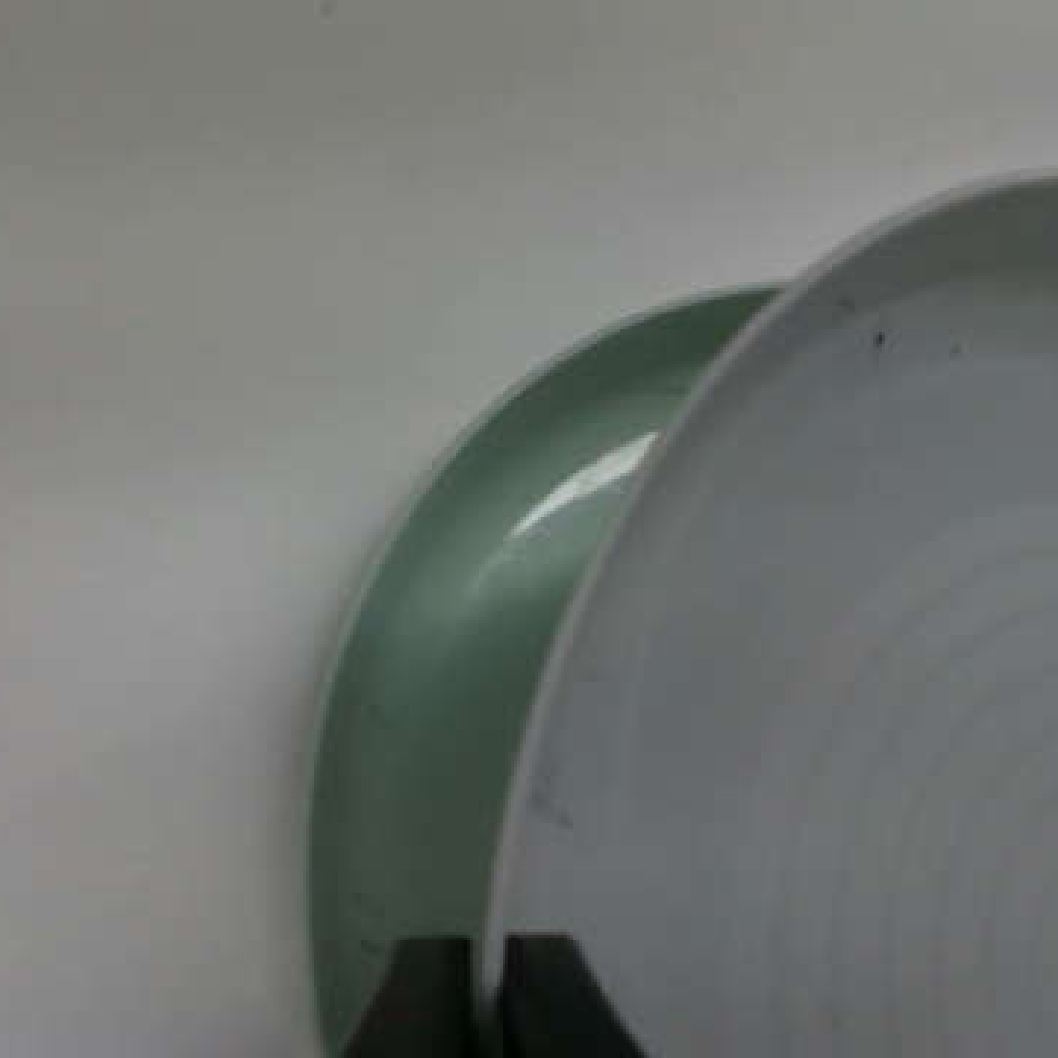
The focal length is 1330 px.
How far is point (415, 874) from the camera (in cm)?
20.4
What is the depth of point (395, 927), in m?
0.202
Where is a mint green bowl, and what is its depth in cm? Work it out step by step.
Location: (498, 539)
Edge pixels: (318, 982), (624, 323)
Apparent span = √((624 − 318)² + (982 − 323)²) = 727 px
Actual span ≈ 11.6 cm
Depth = focal length × actual span / apparent span = 1330 × 11.6 / 727 = 21.2 cm
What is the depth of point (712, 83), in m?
0.233
